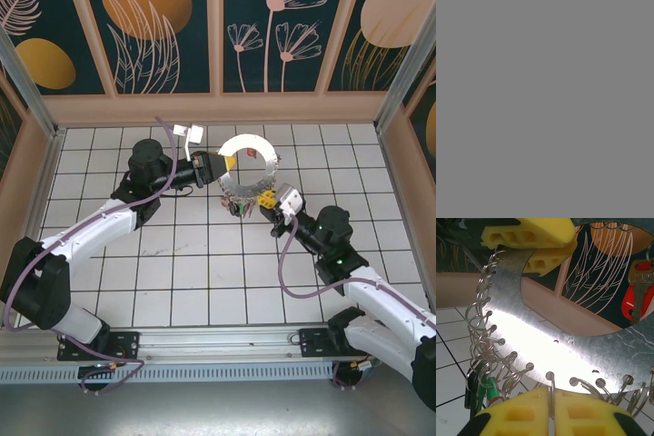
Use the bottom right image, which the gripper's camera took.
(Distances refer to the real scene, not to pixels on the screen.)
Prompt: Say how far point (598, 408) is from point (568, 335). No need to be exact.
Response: 4 centimeters

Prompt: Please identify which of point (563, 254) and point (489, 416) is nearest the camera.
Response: Point (489, 416)

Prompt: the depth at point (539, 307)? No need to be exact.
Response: 85 centimeters

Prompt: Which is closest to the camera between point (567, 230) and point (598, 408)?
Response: Point (598, 408)

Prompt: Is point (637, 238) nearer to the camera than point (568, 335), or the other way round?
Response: Point (568, 335)

